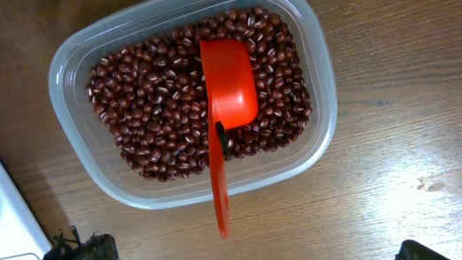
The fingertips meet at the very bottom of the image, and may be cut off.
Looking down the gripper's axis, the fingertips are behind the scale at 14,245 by 136 mm.
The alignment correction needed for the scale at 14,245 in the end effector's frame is 235 mm to the left and 128 mm down.
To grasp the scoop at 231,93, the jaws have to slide left.
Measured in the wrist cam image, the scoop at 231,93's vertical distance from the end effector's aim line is 29 mm up.
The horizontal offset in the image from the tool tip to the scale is 235 mm to the left.
